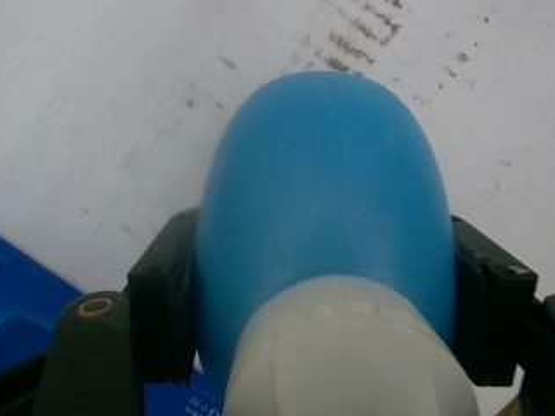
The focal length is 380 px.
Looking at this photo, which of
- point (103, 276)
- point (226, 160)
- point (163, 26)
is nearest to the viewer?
point (226, 160)

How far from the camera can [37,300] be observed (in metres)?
0.215

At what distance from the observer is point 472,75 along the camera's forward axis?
0.215 metres

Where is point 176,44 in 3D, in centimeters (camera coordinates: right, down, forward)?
(-5.7, -9.3, 21.2)

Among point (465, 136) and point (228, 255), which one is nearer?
point (228, 255)

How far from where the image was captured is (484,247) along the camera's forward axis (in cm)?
8.5

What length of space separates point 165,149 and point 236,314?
0.557ft

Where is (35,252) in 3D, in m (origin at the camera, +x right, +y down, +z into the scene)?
(-0.155, 0.028, 0.240)

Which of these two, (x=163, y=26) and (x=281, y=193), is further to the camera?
(x=163, y=26)

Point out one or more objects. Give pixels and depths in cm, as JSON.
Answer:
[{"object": "white cap", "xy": [351, 345], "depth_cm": 5.3}]

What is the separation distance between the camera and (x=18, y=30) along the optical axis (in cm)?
21.1

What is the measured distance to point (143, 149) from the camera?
22.5cm

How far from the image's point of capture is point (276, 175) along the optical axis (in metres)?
0.081

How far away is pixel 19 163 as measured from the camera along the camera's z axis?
0.227 meters

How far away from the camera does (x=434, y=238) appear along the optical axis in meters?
0.084

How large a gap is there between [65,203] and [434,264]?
225 mm

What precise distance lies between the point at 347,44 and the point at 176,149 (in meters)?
0.116
